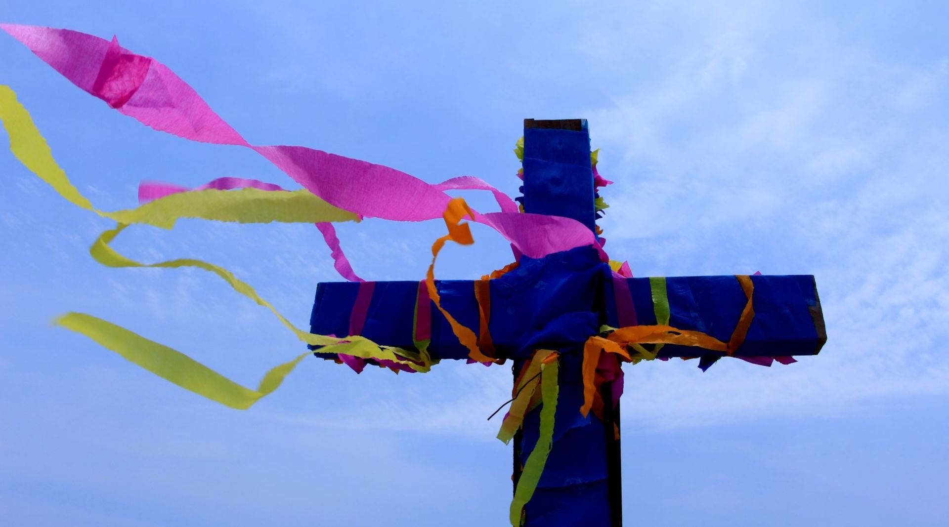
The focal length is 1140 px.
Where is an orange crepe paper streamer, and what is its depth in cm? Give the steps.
Position in the image: (660, 339)
Edges: (582, 370), (753, 311)
Apparent size = √((753 - 582)² + (370 - 311)²) = 181 px
True size ≈ 25.5 cm
Distance = focal length × true size / apparent size = 1140 × 25.5 / 181 = 160.6 cm
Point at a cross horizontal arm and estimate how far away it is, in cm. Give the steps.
Position in the image: (576, 308)
Edges: (314, 308), (819, 312)
Apparent size = √((819 - 314)² + (312 - 308)²) = 505 px
True size ≈ 73.5 cm
Distance = focal length × true size / apparent size = 1140 × 73.5 / 505 = 165.9 cm
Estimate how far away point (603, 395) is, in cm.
163.3
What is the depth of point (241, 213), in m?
1.266
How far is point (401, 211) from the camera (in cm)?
140.0
